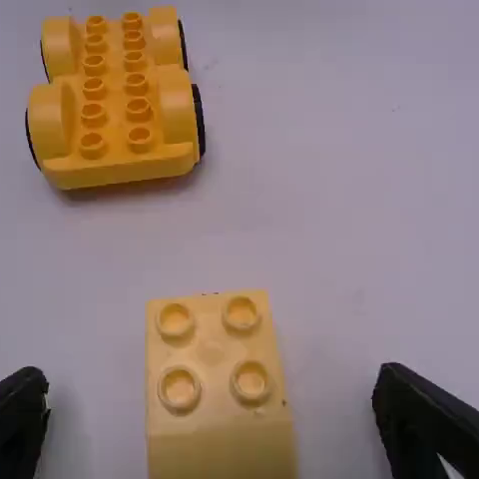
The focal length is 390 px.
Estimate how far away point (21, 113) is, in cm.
17.9
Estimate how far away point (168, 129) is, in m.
0.13
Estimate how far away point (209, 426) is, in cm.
8.5
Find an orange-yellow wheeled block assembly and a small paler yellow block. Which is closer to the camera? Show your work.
Orange-yellow wheeled block assembly: pixel (116, 117), depth ≈ 14.2 cm
Small paler yellow block: pixel (219, 409), depth ≈ 8.7 cm
Depths: 8.7 < 14.2
Answer: small paler yellow block
